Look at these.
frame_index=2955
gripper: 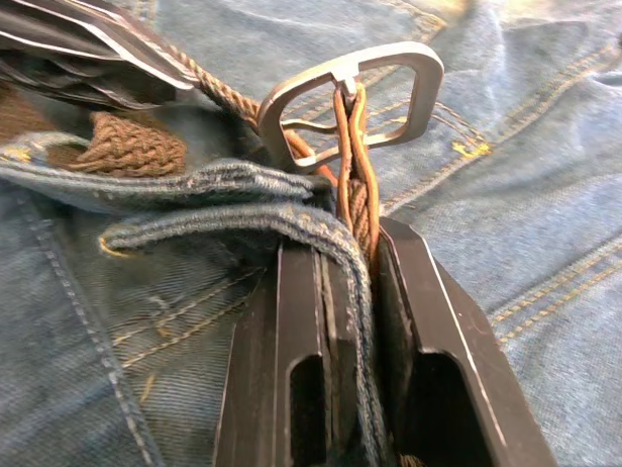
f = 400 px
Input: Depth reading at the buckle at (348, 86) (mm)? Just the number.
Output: 90
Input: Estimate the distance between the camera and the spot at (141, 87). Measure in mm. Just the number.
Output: 117
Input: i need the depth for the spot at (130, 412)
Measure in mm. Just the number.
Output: 81
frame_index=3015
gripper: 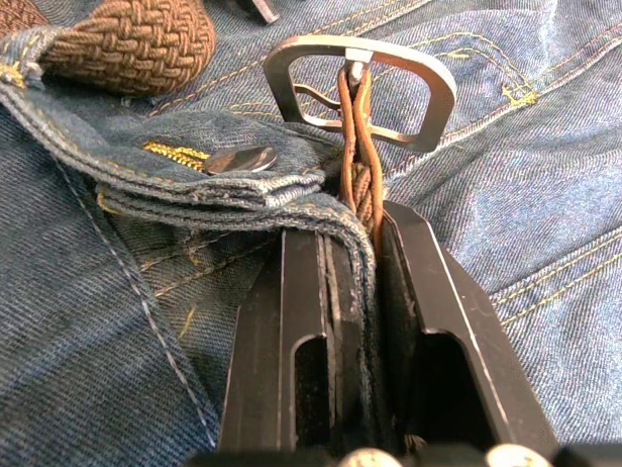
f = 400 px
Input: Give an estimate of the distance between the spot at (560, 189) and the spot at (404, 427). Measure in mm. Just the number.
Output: 85
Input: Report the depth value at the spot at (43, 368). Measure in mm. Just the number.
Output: 77
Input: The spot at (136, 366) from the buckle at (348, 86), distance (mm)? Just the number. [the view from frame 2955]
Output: 78
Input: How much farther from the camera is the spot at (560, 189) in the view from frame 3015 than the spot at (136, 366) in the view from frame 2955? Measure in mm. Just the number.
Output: 24
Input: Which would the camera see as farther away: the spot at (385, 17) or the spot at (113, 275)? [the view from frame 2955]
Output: spot at (385, 17)
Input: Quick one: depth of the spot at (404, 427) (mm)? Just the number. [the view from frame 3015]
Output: 64
